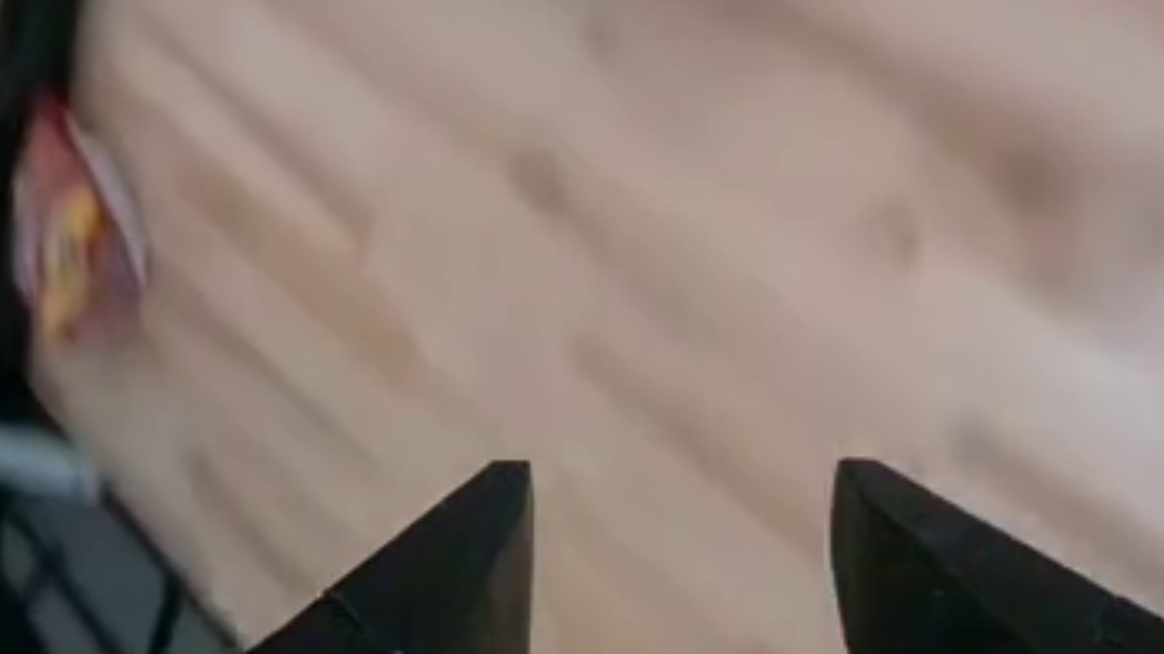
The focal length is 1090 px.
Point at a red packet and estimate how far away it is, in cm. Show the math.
Location: (81, 238)
Edge pixels: (80, 128), (80, 342)
Size in the image = 342 − 128 = 214 px
True size ≈ 13.2 cm
Depth = focal length × true size ÷ size in the image = 1090 × 13.2 ÷ 214 = 67.2 cm
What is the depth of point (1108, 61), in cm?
32.8
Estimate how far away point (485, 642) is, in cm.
8.0
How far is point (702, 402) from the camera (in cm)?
43.9
